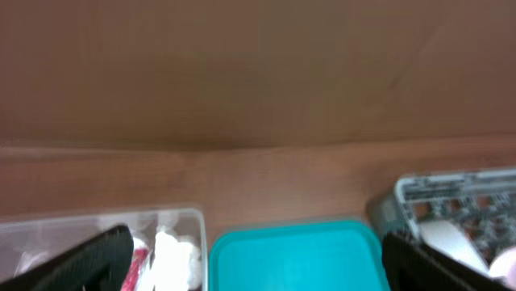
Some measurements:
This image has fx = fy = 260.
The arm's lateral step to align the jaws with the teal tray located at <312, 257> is 3.8 in right.
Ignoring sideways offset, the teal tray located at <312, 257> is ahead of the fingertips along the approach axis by 10.2 in.
